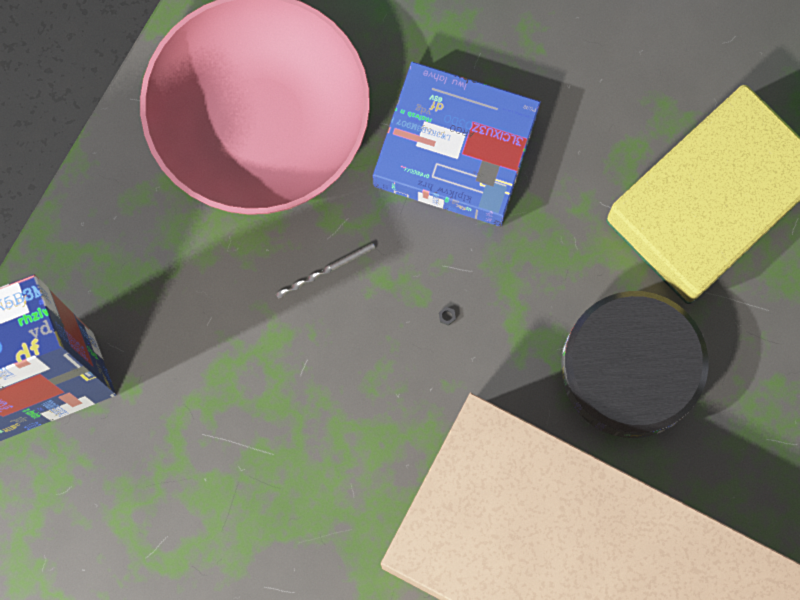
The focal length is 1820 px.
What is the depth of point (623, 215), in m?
1.09
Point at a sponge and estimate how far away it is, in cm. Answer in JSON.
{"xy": [712, 195], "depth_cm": 109.1}
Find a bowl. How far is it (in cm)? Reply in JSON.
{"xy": [254, 104], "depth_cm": 113.7}
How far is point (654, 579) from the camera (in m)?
1.01
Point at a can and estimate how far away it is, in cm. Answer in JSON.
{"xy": [634, 364], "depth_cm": 107.3}
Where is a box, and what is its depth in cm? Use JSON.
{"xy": [456, 143], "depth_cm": 110.6}
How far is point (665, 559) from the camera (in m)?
1.02
